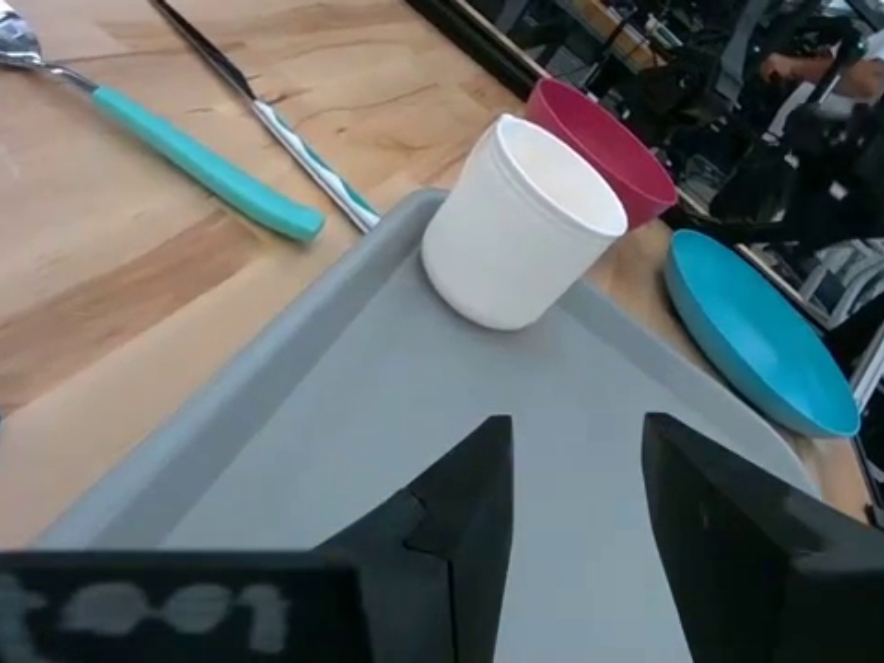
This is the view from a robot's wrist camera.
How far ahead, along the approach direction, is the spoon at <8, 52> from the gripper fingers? 7.0 inches
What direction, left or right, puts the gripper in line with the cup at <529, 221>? left
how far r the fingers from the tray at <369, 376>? 6.8 inches
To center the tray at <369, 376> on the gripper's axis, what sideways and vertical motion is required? left 3.2 inches, then down 2.0 inches
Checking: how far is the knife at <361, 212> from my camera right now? 12.9 inches
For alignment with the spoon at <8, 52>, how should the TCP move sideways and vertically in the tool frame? left 9.1 inches, then up 3.3 inches
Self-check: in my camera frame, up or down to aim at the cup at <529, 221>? up
